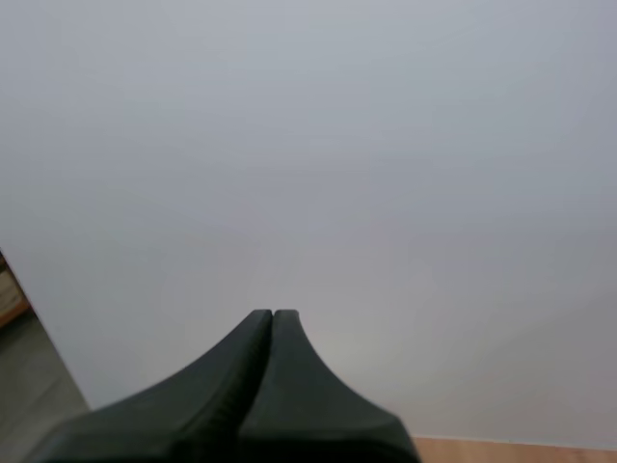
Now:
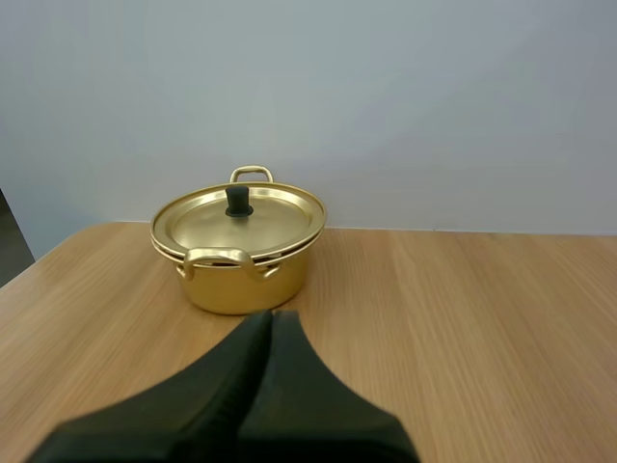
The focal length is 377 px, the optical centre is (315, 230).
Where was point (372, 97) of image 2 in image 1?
[439, 336]
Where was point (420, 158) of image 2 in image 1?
[493, 384]
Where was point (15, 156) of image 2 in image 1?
[99, 369]
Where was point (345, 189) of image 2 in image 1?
[413, 406]
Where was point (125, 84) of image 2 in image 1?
[196, 321]
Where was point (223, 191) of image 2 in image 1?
hidden
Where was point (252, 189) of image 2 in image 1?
hidden
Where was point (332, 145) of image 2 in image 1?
[398, 372]
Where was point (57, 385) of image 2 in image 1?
out of view
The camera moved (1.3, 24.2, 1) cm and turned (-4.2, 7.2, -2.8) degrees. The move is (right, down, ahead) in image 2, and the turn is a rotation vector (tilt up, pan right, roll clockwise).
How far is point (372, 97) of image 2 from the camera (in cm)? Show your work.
Match in image 1: (439, 336)
Lens distortion: small
With the camera's turn undone = (439, 336) rotated by (4.2, -7.2, 2.8) degrees = (382, 308)
Disparity in y = 308 − 97 = 211 px
Pixels from centre = 308 − 230 = 78 px
Depth = (focal length × move down − pixels from centre × move ahead) / disparity = (377 × 24.2 − 78 × 1) / 211 = (9123.4 − 78) / 211 = 9045.4 / 211 = 42.9 cm
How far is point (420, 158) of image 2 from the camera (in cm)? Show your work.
Match in image 1: (493, 384)
Lens distortion: small
With the camera's turn undone = (493, 384) rotated by (4.2, -7.2, 2.8) degrees = (428, 353)
Disparity in y = 353 − 158 = 195 px
Pixels from centre = 353 − 230 = 123 px
Depth = (focal length × move down − pixels from centre × move ahead) / disparity = (377 × 24.2 − 123 × 1) / 195 = (9123.4 − 123) / 195 = 9000.4 / 195 = 46.2 cm
